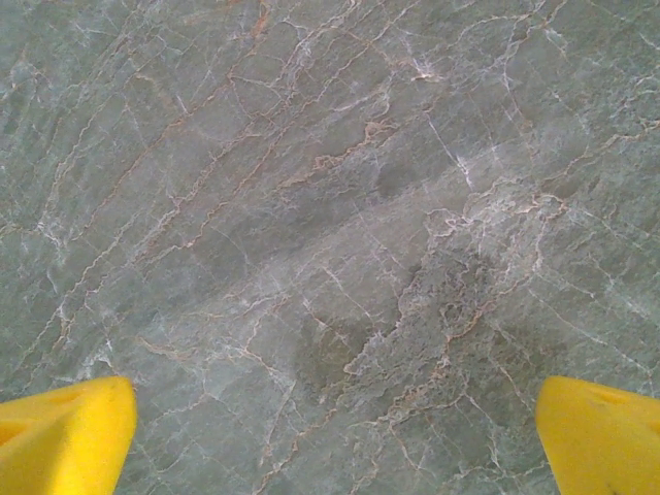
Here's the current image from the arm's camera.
Could you estimate how far the surface at <641, 465> is from the camera? (Unit: centimeters) Format: JSON
=> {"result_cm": 6.3}
The surface at <570, 64> closer than the surface at <83, 160>? Format: JSON
=> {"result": true}
Work out which of the surface at <19, 394> and the surface at <270, 350> is closer to the camera. Format: JSON
=> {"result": "surface at <270, 350>"}
Compute the depth of the surface at <467, 364> in camera coordinates. (Unit: centimeters) Format: JSON
=> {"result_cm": 14.0}
Distance between the surface at <83, 160> and the surface at <467, 364> please
(Unit: centimeters) Format: JSON
=> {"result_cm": 19.5}
What depth does the camera see the surface at <516, 63> at? (Unit: centimeters) Format: JSON
=> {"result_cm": 14.4}
Between the surface at <641, 465> and the surface at <270, 350>, what's the distance? (Unit: centimeters) Format: JSON
=> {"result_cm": 12.1}
